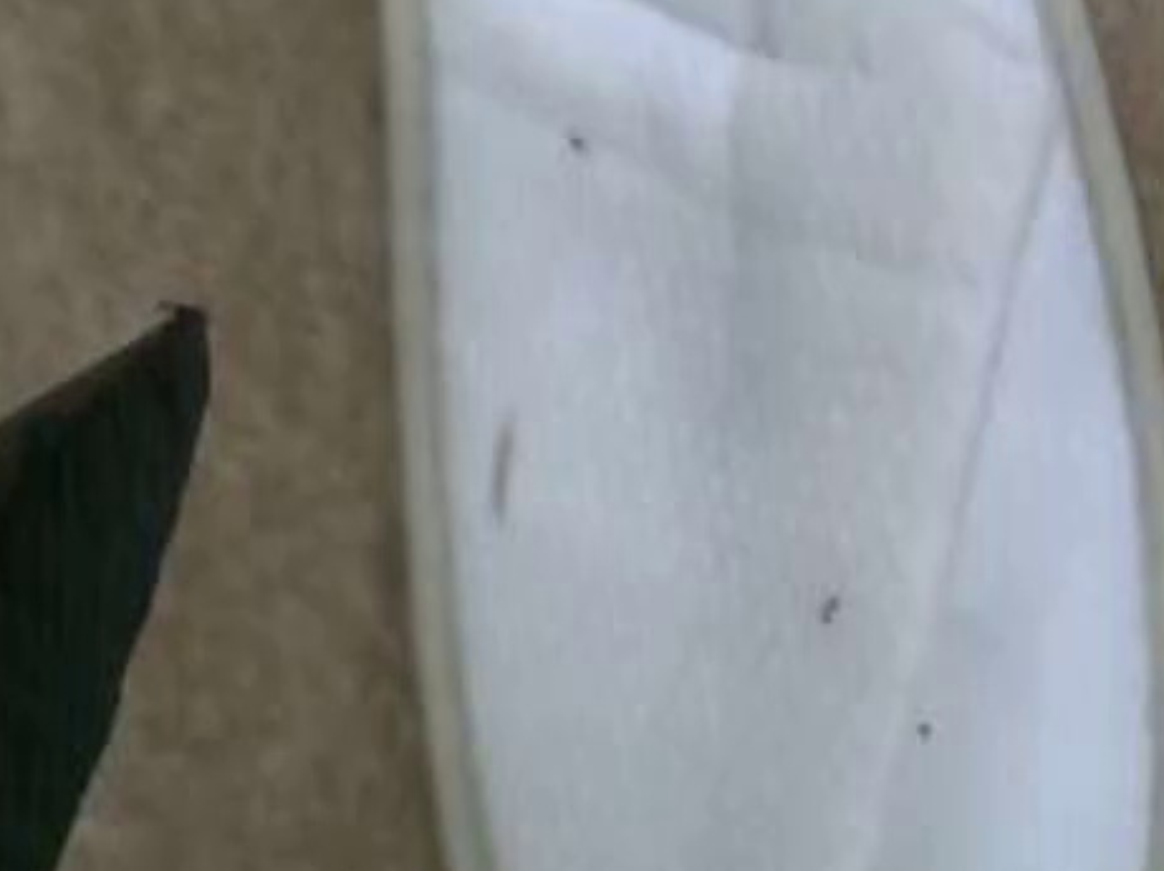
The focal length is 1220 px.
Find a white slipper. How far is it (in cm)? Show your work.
Location: (776, 284)
Opposite edges: (398, 331), (1142, 261)
Size in pixels = sqrt((1142 - 398)**2 + (331 - 261)**2) = 747 px
True size ~ 11.4 cm
Depth = focal length * true size / size in pixels = 1220 * 11.4 / 747 = 18.6 cm
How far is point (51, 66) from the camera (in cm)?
19.4
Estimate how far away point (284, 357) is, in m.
0.19
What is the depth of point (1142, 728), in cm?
18.5
